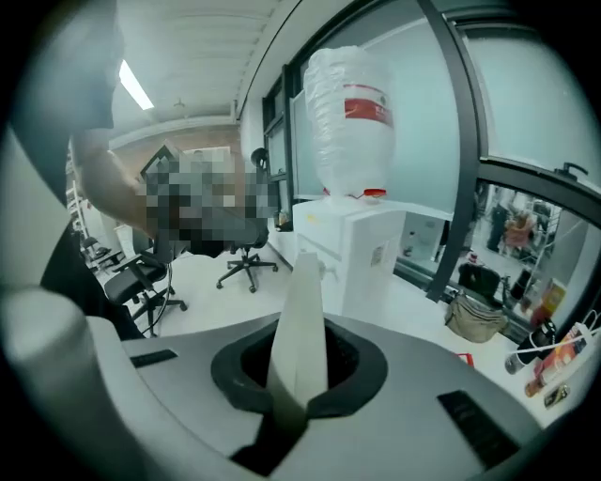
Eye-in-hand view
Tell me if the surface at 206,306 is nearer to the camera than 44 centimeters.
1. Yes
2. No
2

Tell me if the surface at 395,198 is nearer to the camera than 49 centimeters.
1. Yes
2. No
2

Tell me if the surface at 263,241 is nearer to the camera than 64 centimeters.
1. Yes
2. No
2

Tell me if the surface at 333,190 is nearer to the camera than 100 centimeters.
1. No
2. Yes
2

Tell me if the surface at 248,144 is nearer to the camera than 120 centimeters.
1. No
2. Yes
1

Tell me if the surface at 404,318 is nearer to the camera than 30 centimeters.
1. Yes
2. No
2

